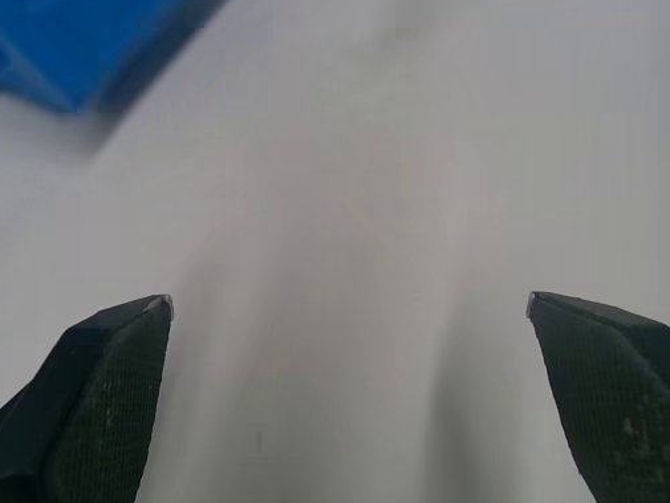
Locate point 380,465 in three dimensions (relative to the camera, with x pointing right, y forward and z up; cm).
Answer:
(1.1, 12.8, -5.2)

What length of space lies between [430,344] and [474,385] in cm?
1.5

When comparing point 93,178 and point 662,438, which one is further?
point 93,178

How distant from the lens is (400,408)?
13.5 cm

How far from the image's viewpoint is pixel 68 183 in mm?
168

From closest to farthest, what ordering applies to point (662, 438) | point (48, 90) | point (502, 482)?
point (662, 438)
point (502, 482)
point (48, 90)

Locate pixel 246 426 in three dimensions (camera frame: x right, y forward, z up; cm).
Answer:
(-2.2, 13.0, -4.4)

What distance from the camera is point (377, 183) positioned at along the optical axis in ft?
0.57

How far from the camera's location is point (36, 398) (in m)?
0.06

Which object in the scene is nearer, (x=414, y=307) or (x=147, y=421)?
(x=147, y=421)

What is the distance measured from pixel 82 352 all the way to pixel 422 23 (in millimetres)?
195

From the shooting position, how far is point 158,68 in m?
0.20

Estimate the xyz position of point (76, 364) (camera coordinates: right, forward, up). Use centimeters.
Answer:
(-3.4, 6.7, -1.5)

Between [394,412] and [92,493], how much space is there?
8.6cm

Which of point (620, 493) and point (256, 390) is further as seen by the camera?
point (256, 390)

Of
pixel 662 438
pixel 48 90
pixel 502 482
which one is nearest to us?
pixel 662 438

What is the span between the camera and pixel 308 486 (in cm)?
12.4

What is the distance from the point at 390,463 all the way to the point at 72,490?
0.09 metres

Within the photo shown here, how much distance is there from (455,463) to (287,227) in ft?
0.27

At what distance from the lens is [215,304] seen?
0.486 ft

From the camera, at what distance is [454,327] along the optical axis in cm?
14.7

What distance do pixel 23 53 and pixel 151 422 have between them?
0.13m

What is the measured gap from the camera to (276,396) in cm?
13.5
